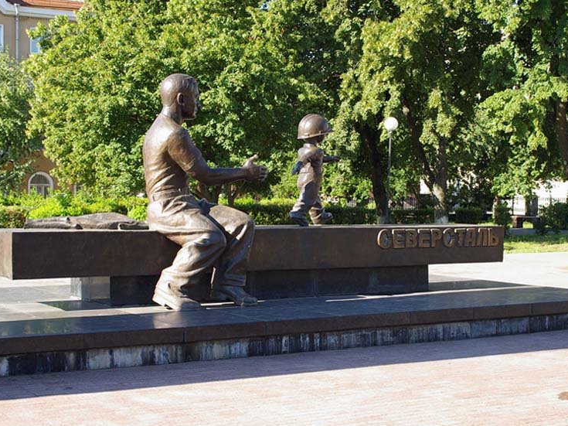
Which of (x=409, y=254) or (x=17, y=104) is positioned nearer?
(x=409, y=254)

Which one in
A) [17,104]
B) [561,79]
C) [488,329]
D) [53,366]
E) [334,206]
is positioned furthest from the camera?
[17,104]

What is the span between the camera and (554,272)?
17915mm

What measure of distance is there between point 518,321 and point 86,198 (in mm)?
19615

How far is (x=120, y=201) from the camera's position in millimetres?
27255

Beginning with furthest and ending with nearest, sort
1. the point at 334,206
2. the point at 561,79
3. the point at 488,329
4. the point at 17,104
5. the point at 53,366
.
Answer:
1. the point at 17,104
2. the point at 334,206
3. the point at 561,79
4. the point at 488,329
5. the point at 53,366

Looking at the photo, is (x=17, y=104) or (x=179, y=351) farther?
(x=17, y=104)

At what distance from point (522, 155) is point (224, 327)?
30.2 meters

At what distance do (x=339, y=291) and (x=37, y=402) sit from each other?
5182 mm

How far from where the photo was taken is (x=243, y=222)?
30.4ft

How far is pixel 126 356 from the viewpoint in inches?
299

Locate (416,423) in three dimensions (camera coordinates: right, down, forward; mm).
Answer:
(876, 1385, 5831)

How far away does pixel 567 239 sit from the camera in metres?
30.1

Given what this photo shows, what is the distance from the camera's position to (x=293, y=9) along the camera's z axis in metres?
29.0

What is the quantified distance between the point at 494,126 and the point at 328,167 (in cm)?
1217

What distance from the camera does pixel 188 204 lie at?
923cm

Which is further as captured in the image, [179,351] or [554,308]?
[554,308]

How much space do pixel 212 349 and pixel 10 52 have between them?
44.8 metres

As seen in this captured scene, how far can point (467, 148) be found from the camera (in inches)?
1298

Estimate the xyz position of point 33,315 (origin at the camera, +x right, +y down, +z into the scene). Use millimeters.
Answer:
(-2373, 967, 8423)

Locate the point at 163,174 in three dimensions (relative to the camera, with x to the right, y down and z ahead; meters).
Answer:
(-1.24, -0.40, 9.16)

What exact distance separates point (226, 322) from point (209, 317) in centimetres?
39

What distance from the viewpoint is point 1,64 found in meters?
42.0
